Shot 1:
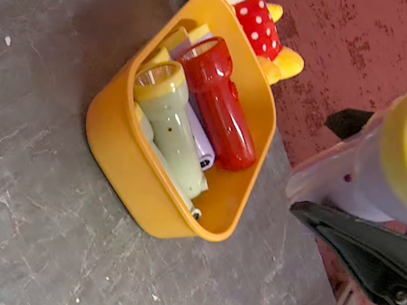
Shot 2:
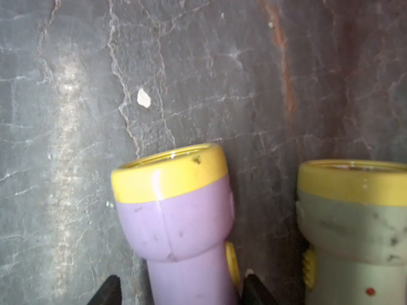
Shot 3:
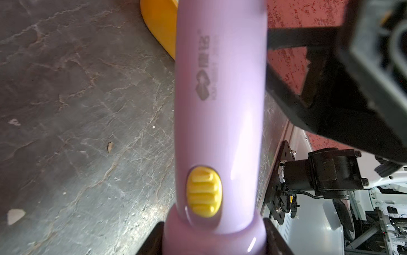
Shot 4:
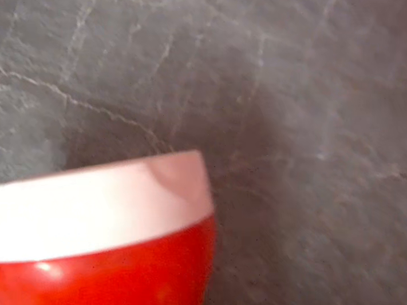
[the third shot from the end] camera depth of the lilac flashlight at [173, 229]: 74 mm
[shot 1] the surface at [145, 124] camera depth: 361 mm
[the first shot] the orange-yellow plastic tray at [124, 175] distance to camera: 348 mm
